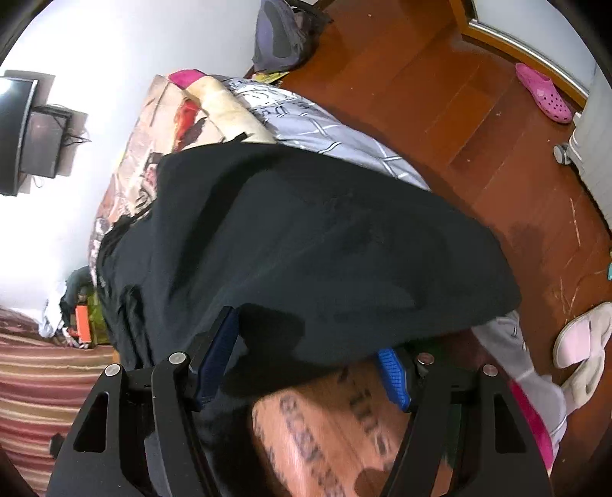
depth of the wooden floor at 478,115
Answer in cm. A rough figure will do.
about 45 cm
As seen in the photo, which lies farther from the camera: the spot at pixel 202,373 or the spot at pixel 144,151?
the spot at pixel 144,151
At what distance from the camera does the spot at pixel 397,340 appear? Answer in cm. A rough figure will do.
about 8 cm
Determine whether the spot at pixel 246,75 or the spot at pixel 459,113 is closer to the camera.
the spot at pixel 459,113
